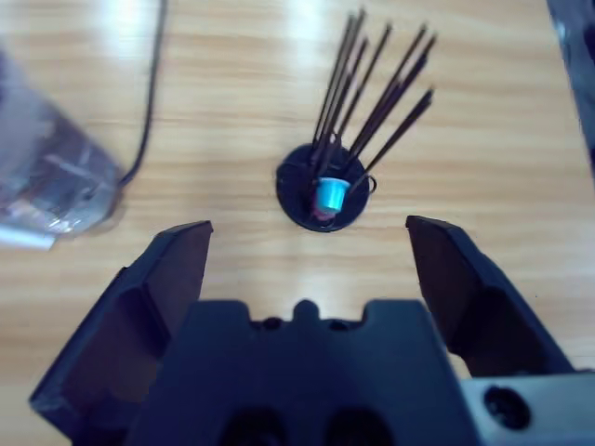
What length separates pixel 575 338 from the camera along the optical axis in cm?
33.7

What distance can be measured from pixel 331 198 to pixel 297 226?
3.05 inches

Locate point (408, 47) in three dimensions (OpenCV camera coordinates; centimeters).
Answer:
(14.4, -26.3, 38.3)

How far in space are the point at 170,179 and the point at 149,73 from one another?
0.136 meters

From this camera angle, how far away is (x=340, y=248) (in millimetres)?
320

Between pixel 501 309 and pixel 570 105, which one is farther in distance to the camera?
pixel 570 105

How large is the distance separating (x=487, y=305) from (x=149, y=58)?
1.378 ft

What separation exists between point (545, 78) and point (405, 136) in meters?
0.263

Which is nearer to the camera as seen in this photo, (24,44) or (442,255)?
(442,255)

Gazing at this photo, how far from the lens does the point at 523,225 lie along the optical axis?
0.356 meters

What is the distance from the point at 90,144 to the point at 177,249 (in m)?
0.219

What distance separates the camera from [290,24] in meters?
0.364

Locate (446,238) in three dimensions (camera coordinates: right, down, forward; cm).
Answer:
(4.7, 0.1, 9.1)

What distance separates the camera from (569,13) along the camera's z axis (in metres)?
1.405

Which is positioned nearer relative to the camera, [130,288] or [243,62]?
[130,288]

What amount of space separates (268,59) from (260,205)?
19.4 centimetres

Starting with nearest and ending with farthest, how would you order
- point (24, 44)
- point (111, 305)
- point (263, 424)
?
point (263, 424) → point (111, 305) → point (24, 44)

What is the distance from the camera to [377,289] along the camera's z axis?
317 mm

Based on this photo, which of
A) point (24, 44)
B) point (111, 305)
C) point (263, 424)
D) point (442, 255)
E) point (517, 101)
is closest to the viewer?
point (263, 424)

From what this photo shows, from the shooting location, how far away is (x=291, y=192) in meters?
0.316

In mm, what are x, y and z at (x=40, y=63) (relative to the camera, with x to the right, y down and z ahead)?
(-315, -205, 313)

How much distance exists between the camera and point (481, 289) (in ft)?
0.241

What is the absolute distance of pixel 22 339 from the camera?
26.1 centimetres
